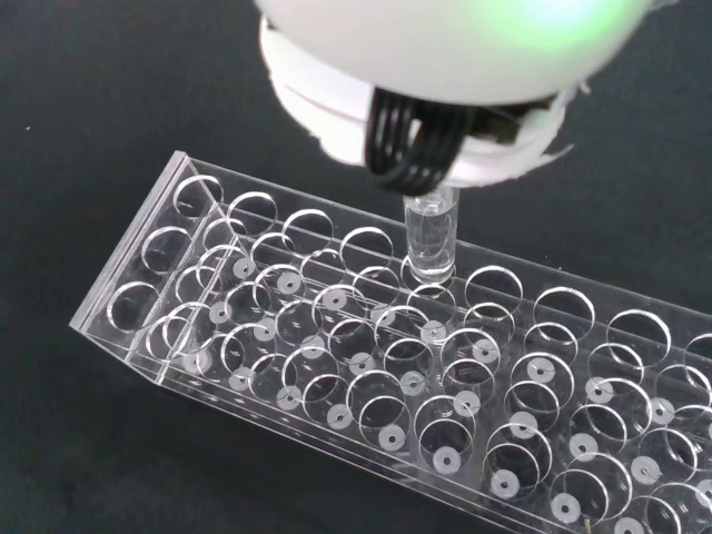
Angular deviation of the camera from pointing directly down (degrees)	26 degrees
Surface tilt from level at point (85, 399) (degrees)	0 degrees
